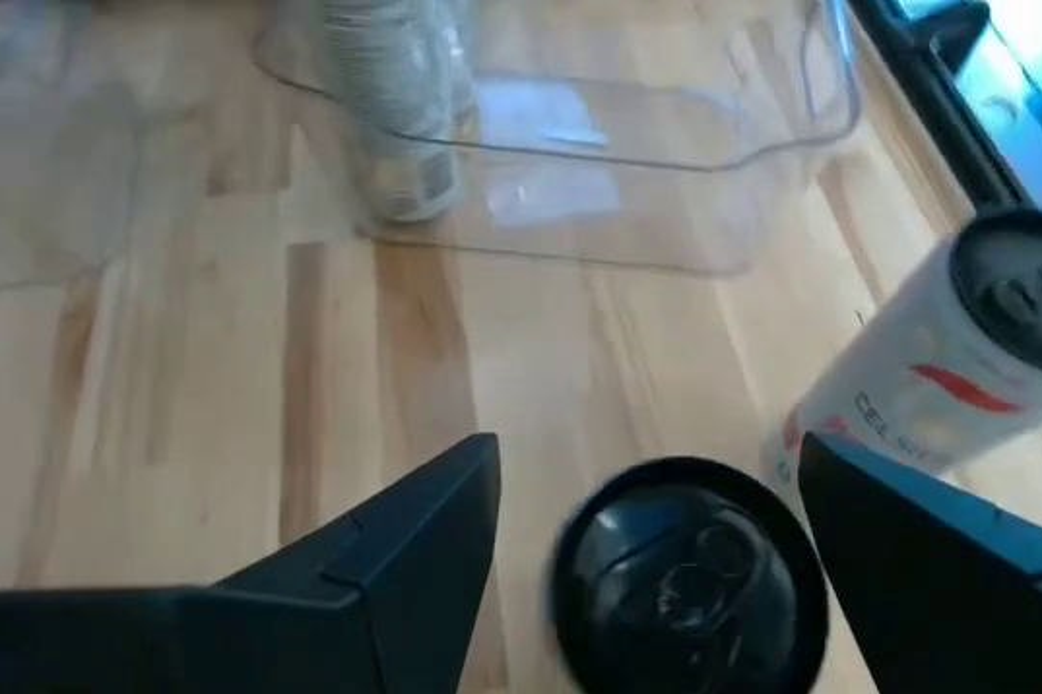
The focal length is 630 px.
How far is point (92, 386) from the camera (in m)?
0.286
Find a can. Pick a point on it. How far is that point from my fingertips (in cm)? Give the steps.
Where the fingertips would meet: pixel (660, 456), depth ≈ 10.9 cm
Can: pixel (1011, 330), depth ≈ 16.1 cm
Forward = object depth − fingertip depth = 16.1 − 10.9 = 5.2 cm
Right of the fingertips ≈ 9.6 cm
Down from the fingertips ≈ -2.3 cm
Total distance = √(forward² + right² + down²) = √(5.2² + 9.6² + (-2.3)²) = 11.2 cm
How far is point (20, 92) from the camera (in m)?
0.365
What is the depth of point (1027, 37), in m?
0.510
